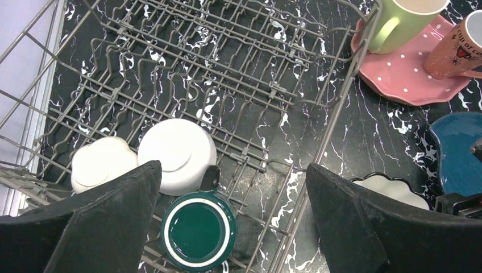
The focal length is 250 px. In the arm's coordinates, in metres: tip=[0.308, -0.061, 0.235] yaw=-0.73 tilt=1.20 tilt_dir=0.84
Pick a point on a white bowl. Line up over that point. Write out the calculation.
White bowl: pixel (176, 142)
Going straight down, the gripper lands at: (233, 199)
Offset right in the picture ≈ -0.074 m
Offset up in the picture ≈ 0.066 m
Picture right, in the arm's axes = (cos(yaw), sin(yaw)) = (cos(-0.73), sin(-0.73)) = (0.745, -0.667)
Picture up, in the arm's axes = (-sin(yaw), cos(yaw)) = (0.667, 0.745)
Move = offset right × picture right + offset up × picture up = -0.074 × (0.745, -0.667) + 0.066 × (0.667, 0.745) = (-0.011, 0.099) m
Target = tip + move = (0.308, -0.061) + (-0.011, 0.099) = (0.297, 0.038) m
Distance to move = √((-0.011)² + 0.099²) = 0.100 m
Lined up already (within 0.02 m)? 0.100 ≥ 0.02, so no
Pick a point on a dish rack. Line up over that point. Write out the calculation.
Dish rack: pixel (203, 61)
Going straight down, the gripper lands at: (233, 199)
Offset right in the picture ≈ -0.053 m
Offset up in the picture ≈ 0.232 m
Picture right, in the arm's axes = (cos(yaw), sin(yaw)) = (cos(-0.73), sin(-0.73)) = (0.745, -0.667)
Picture up, in the arm's axes = (-sin(yaw), cos(yaw)) = (0.667, 0.745)
Move = offset right × picture right + offset up × picture up = -0.053 × (0.745, -0.667) + 0.232 × (0.667, 0.745) = (0.115, 0.208) m
Target = tip + move = (0.308, -0.061) + (0.115, 0.208) = (0.423, 0.147) m
Distance to move = √(0.115² + 0.208²) = 0.238 m
Lined up already (within 0.02 m)? 0.238 ≥ 0.02, so no
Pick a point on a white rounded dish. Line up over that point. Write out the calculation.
White rounded dish: pixel (104, 159)
Going straight down, the gripper lands at: (233, 199)
Offset right in the picture ≈ -0.171 m
Offset up in the picture ≈ 0.047 m
Picture right, in the arm's axes = (cos(yaw), sin(yaw)) = (cos(-0.73), sin(-0.73)) = (0.745, -0.667)
Picture up, in the arm's axes = (-sin(yaw), cos(yaw)) = (0.667, 0.745)
Move = offset right × picture right + offset up × picture up = -0.171 × (0.745, -0.667) + 0.047 × (0.667, 0.745) = (-0.096, 0.149) m
Target = tip + move = (0.308, -0.061) + (-0.096, 0.149) = (0.212, 0.088) m
Distance to move = √((-0.096)² + 0.149²) = 0.177 m
Lined up already (within 0.02 m)? 0.177 ≥ 0.02, so no
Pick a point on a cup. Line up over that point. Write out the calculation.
Cup: pixel (454, 58)
Going straight down, the gripper lands at: (233, 199)
Offset right in the picture ≈ 0.319 m
Offset up in the picture ≈ 0.191 m
Picture right, in the arm's axes = (cos(yaw), sin(yaw)) = (cos(-0.73), sin(-0.73)) = (0.745, -0.667)
Picture up, in the arm's axes = (-sin(yaw), cos(yaw)) = (0.667, 0.745)
Move = offset right × picture right + offset up × picture up = 0.319 × (0.745, -0.667) + 0.191 × (0.667, 0.745) = (0.365, -0.070) m
Target = tip + move = (0.308, -0.061) + (0.365, -0.070) = (0.673, -0.131) m
Distance to move = √(0.365² + (-0.070)²) = 0.372 m
Lined up already (within 0.02 m)? 0.372 ≥ 0.02, so no
